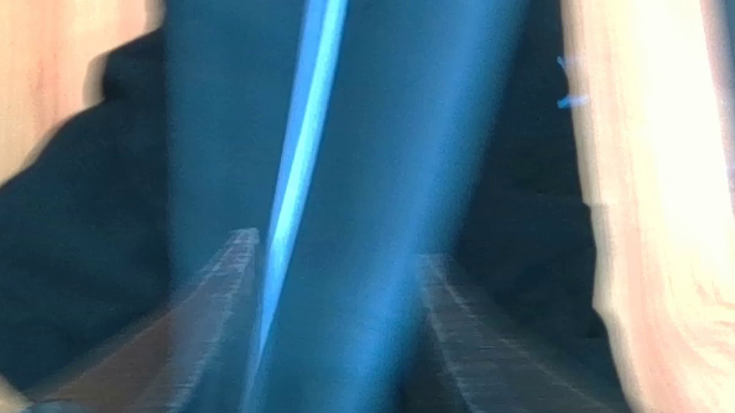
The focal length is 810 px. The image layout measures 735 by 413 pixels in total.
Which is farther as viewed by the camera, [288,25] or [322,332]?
[288,25]

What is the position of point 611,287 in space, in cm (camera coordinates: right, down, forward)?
(10.8, 3.6, 36.0)

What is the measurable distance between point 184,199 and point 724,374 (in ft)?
0.802

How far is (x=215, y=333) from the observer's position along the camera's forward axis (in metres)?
0.106

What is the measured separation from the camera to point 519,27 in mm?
360

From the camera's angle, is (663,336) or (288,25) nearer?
(663,336)

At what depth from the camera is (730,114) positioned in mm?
357

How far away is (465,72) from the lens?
36.3cm

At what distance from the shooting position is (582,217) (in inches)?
13.66

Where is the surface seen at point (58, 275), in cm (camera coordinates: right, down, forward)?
(-14.3, 3.2, 36.8)

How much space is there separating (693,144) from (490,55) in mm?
98

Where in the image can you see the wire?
(323, 1)

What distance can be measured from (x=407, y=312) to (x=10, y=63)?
0.998 feet

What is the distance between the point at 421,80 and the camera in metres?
0.367

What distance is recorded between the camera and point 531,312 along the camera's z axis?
0.335 m

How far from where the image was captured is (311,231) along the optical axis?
14.07 inches

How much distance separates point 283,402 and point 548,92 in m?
0.178
